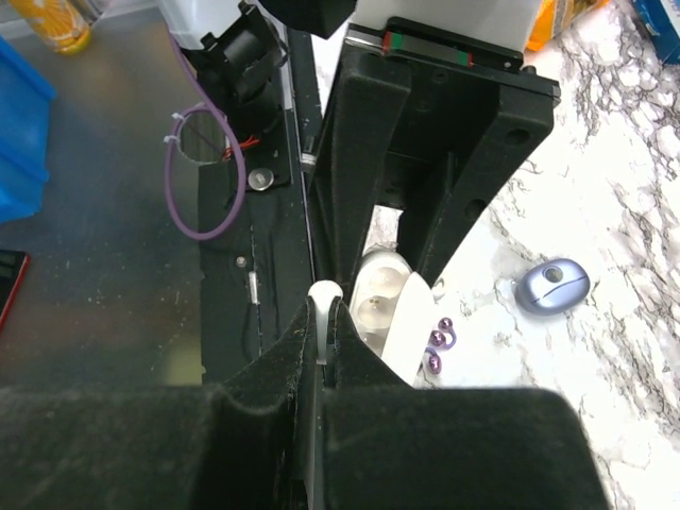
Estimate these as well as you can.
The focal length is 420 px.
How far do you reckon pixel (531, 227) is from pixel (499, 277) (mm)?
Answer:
65 millimetres.
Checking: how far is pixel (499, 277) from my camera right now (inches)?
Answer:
16.4 inches.
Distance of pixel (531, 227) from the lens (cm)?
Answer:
42.9 centimetres.
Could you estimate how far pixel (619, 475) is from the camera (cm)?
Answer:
34.5 centimetres.
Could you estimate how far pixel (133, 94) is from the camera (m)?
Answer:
0.566 metres.
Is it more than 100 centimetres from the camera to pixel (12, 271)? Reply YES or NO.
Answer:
NO.
